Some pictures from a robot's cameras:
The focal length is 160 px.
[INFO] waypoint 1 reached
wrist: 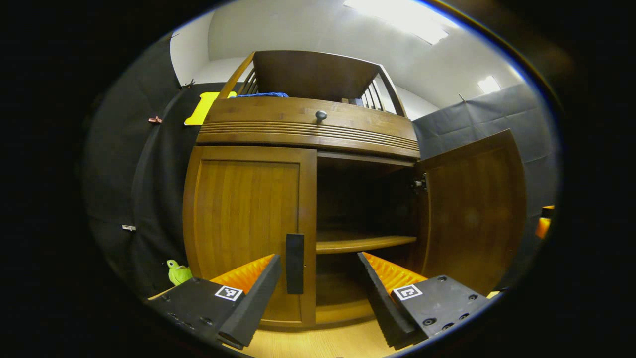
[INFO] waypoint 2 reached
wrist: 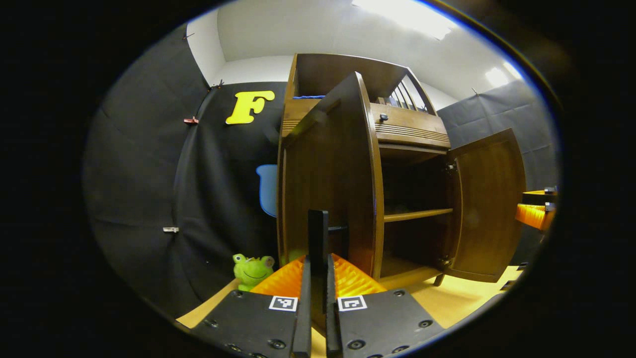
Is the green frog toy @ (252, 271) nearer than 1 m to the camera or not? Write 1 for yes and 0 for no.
1
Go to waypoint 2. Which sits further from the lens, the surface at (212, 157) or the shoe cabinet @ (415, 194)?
the surface at (212, 157)
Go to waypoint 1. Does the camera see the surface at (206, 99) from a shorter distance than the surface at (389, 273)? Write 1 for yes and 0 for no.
0
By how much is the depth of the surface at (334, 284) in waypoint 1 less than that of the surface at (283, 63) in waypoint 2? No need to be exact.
0.75 m
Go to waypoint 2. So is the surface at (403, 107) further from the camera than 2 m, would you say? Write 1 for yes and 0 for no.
0
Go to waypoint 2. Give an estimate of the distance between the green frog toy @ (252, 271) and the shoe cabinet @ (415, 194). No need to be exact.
about 0.77 m
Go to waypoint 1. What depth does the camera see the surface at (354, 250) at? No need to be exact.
about 0.31 m
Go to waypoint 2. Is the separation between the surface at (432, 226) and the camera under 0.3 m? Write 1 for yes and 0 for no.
0
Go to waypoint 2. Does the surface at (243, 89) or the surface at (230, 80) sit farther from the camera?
the surface at (230, 80)
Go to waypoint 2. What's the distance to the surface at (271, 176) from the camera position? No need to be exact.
about 0.84 m
